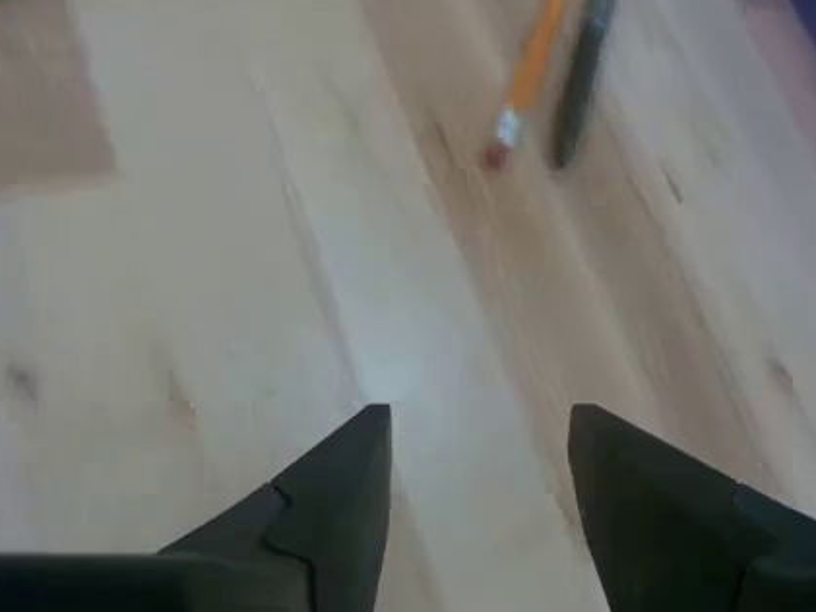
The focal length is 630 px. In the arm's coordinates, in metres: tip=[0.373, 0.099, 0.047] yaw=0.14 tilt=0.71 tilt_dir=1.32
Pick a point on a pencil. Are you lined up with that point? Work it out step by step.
Pencil: at (535, 64)
Going straight down, the gripper lands at: (387, 455)
Error right in the image ≈ 0.053 m
Error up in the image ≈ 0.139 m
Image right, in the arm's axes = (cos(yaw), sin(yaw)) = (cos(0.14), sin(0.14)) = (0.990, 0.140)
Image up, in the arm's axes = (-sin(yaw), cos(yaw)) = (-0.140, 0.990)
Move = error right × image right + error up × image up = 0.053 × (0.990, 0.140) + 0.139 × (-0.140, 0.990) = (0.033, 0.145) m
Goal = tip + move = (0.373, 0.099) + (0.033, 0.145) = (0.406, 0.244) m
Length of the move = √(0.033² + 0.145²) = 0.149 m
Lined up (within 0.02 m)? 0.149 ≥ 0.02, so no
